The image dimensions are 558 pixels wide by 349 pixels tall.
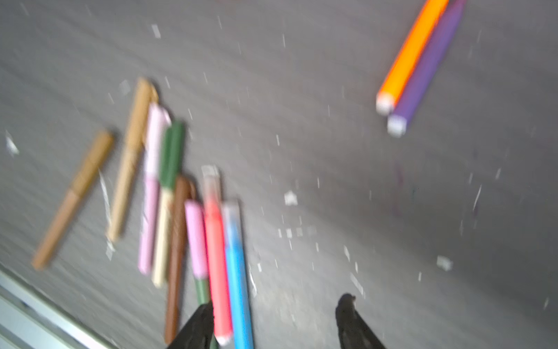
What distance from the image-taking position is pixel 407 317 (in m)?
0.193

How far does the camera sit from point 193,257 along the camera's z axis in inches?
7.73

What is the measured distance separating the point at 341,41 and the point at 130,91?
0.653 ft

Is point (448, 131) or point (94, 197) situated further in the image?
point (94, 197)

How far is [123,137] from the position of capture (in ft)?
0.725

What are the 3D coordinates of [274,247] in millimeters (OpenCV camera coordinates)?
(-4, 61, 205)

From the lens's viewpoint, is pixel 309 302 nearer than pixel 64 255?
Yes

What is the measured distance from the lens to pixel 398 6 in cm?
20.5

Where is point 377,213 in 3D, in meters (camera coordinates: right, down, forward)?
(0.084, 0.032, 0.199)

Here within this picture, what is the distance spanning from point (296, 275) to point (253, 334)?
63 millimetres

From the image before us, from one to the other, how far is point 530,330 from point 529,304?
19mm

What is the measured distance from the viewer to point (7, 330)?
221 millimetres

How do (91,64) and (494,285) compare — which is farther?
(91,64)

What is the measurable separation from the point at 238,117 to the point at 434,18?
0.577 feet

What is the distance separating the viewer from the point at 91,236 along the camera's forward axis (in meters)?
0.219

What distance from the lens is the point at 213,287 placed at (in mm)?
195

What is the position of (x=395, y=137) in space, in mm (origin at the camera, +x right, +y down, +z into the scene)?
(99, -29, 200)

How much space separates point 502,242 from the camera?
19.0 cm

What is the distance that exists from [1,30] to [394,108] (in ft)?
1.272

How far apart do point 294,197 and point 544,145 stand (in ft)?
0.677

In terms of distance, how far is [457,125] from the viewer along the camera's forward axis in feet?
0.645
